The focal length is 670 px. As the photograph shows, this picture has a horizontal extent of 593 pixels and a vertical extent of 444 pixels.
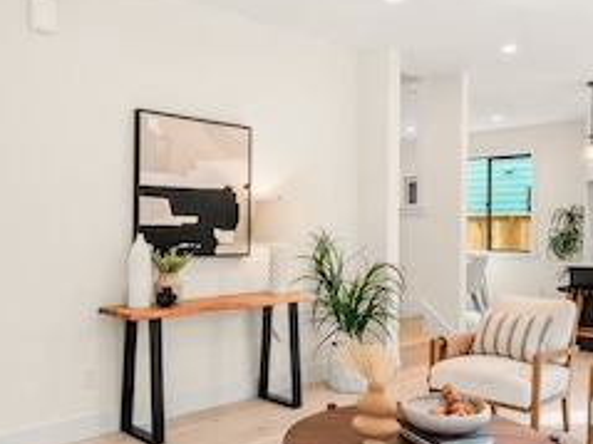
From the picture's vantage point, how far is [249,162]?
15.4ft

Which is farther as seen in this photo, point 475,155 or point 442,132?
point 475,155

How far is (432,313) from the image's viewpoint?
622 cm

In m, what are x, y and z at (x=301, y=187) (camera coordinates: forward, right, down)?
(5.07, 0.03, -0.25)

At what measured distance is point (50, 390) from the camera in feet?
11.9

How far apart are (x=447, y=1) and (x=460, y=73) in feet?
6.57

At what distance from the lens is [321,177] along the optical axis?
5.24 meters

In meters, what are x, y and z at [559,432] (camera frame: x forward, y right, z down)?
(3.91, 1.52, 1.23)

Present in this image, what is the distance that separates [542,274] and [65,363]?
7.18 meters

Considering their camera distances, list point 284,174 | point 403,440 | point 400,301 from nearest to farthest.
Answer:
1. point 403,440
2. point 284,174
3. point 400,301

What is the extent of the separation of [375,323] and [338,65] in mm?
2077

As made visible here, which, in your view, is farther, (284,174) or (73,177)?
(284,174)

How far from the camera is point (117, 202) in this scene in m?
3.97

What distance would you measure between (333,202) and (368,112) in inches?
32.1

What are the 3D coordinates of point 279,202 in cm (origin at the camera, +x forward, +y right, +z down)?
(449, -13, -13)

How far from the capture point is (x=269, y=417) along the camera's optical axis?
424 cm

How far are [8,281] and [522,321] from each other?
2.88m

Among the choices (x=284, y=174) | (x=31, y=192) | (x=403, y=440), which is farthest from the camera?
(x=284, y=174)

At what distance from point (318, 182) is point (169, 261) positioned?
1.66 meters

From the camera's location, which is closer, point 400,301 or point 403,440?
point 403,440

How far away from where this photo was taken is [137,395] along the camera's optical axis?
13.3ft

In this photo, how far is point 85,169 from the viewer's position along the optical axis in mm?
3817

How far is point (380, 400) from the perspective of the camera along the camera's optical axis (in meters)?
2.38
